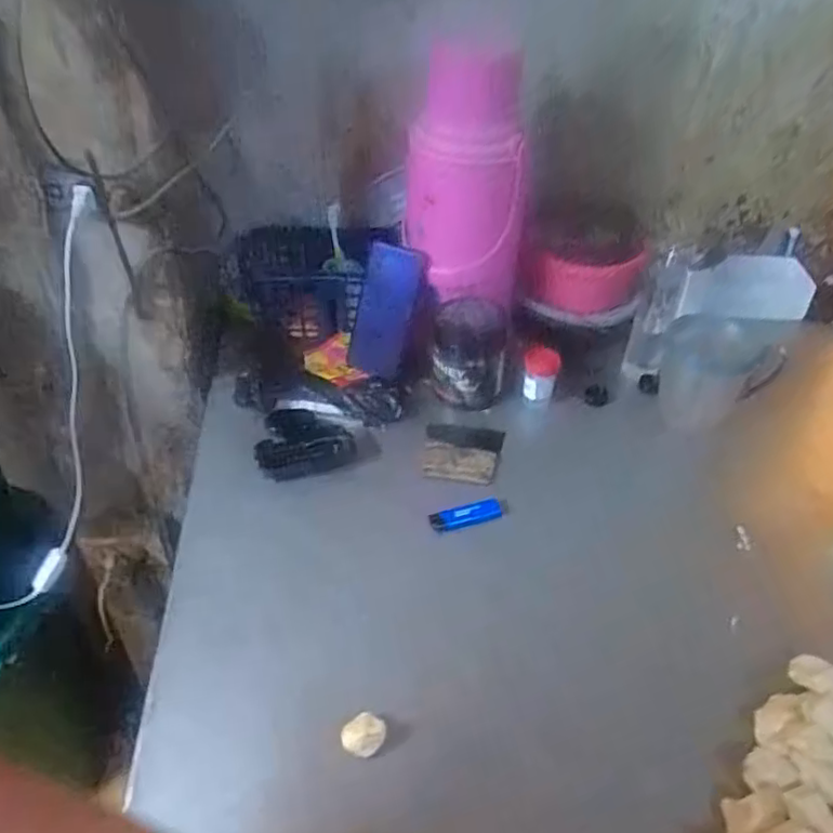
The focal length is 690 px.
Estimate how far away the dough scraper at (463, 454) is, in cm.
79.4
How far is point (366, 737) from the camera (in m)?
0.541
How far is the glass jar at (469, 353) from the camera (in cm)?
85.3
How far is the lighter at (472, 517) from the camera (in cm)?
72.7
